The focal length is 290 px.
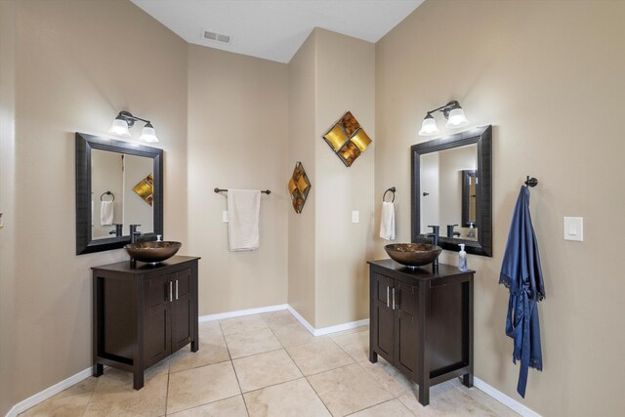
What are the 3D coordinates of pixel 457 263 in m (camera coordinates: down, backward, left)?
(0.43, -2.30, -1.14)

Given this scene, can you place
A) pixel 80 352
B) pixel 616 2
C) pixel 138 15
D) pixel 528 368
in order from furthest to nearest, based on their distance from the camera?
pixel 138 15 > pixel 80 352 > pixel 528 368 > pixel 616 2

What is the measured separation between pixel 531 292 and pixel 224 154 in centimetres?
307

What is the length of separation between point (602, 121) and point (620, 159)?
0.71ft

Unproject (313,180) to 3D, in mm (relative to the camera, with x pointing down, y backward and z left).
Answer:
(-288, -2980, -15)

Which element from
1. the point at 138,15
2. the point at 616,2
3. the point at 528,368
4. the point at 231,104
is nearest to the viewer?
the point at 616,2

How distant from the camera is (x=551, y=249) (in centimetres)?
170

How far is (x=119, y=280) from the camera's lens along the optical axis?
2189 millimetres

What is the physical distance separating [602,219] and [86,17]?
12.0 ft

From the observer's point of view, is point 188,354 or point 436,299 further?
point 188,354

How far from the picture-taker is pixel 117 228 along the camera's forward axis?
8.24 feet

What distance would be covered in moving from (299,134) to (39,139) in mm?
2218

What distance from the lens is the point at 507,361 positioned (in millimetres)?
1936

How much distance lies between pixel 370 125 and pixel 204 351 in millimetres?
2782

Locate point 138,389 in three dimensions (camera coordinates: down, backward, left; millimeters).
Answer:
(1283, -2082, 1238)

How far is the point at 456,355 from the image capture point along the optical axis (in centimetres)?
211

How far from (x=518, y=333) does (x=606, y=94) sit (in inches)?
53.1

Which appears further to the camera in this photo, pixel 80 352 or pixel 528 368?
pixel 80 352

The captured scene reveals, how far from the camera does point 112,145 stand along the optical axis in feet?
8.03

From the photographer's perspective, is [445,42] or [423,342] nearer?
[423,342]

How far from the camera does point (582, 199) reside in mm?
1567

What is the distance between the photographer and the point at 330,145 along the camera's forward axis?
117 inches

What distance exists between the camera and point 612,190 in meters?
1.46
